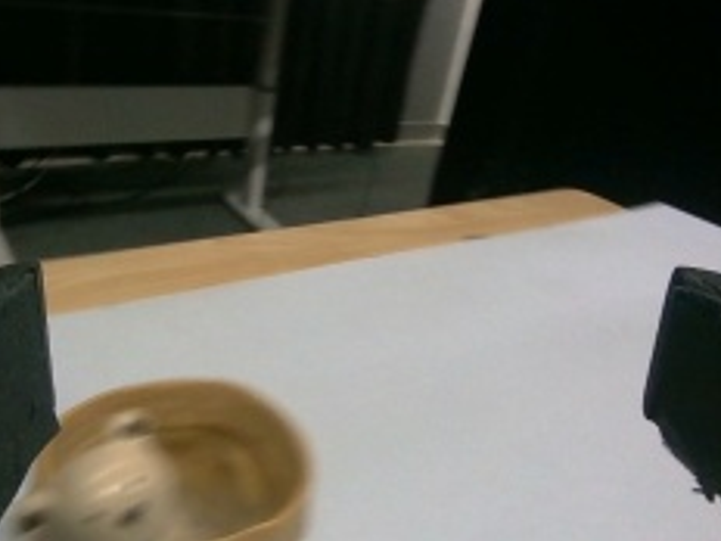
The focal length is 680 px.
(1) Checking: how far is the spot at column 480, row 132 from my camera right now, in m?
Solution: Estimated at 1.610 m.
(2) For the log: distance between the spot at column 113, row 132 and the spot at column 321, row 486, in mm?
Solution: Estimated: 1630 mm.
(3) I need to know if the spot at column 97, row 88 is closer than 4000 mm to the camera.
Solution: yes
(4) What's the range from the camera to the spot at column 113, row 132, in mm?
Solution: The spot at column 113, row 132 sits about 1720 mm away.
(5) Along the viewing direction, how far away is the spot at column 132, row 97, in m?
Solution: It's about 1.698 m away.
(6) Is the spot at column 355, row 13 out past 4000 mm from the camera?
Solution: no
